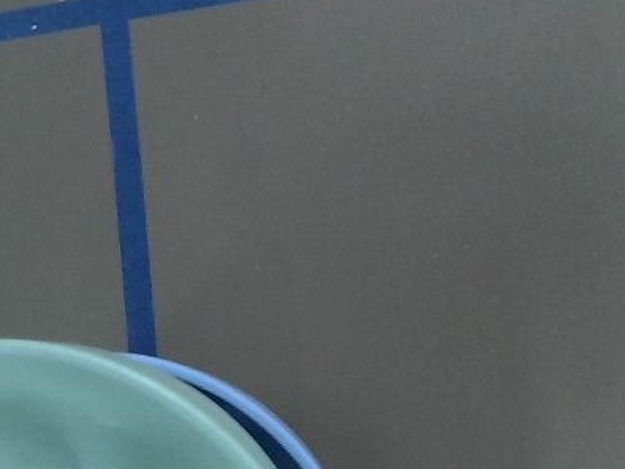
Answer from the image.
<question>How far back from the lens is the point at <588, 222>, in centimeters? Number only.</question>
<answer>22.1</answer>
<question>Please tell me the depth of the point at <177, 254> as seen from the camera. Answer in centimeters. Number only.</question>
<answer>23.5</answer>
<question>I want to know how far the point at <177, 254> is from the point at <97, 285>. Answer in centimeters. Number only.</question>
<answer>2.9</answer>
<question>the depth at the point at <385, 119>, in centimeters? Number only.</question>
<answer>22.9</answer>
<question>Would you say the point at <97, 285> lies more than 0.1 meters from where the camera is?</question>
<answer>Yes.</answer>
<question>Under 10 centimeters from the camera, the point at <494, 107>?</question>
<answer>No.</answer>
